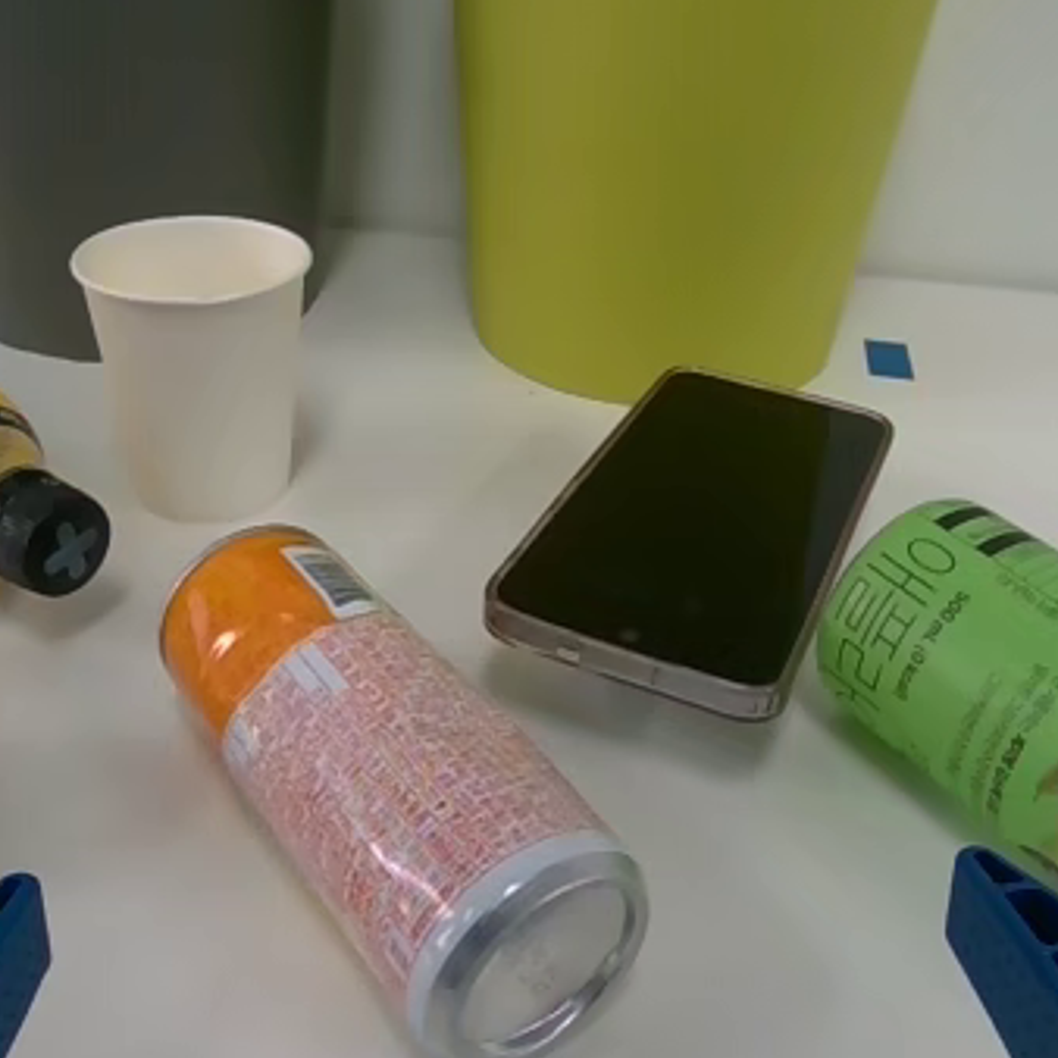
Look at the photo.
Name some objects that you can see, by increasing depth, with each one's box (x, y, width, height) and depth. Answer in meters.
- black smartphone: [485, 369, 407, 351]; 0.330 m
- white paper cup: [72, 216, 241, 307]; 0.351 m

